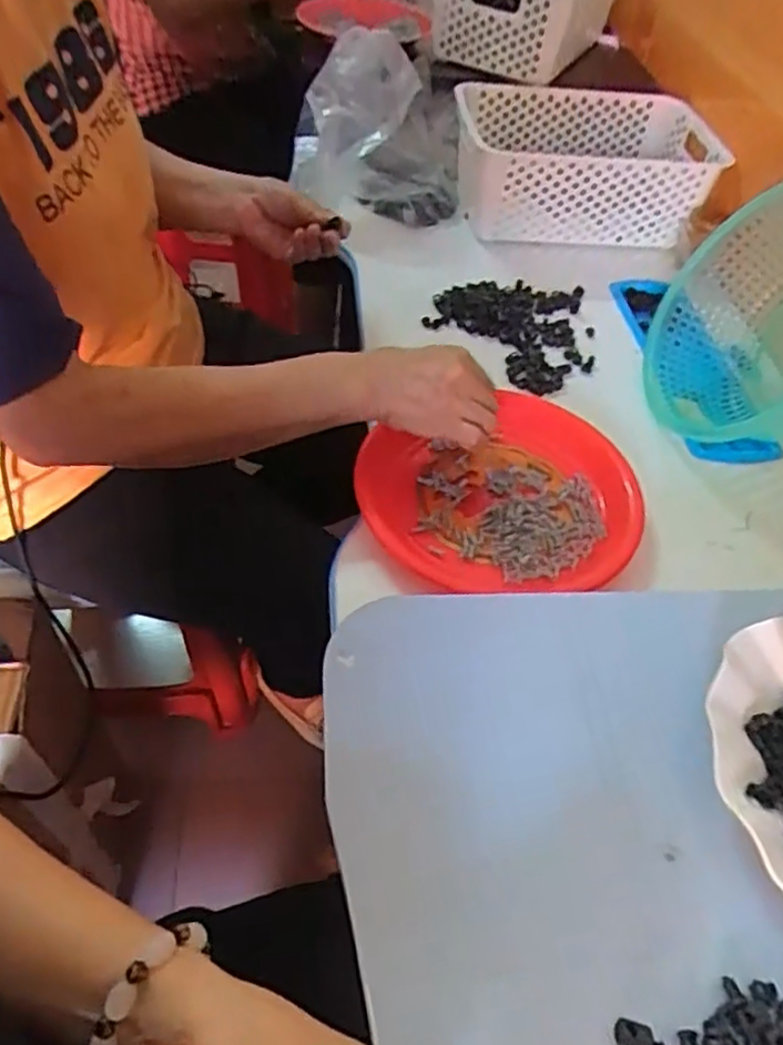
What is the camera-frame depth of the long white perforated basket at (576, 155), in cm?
89.2
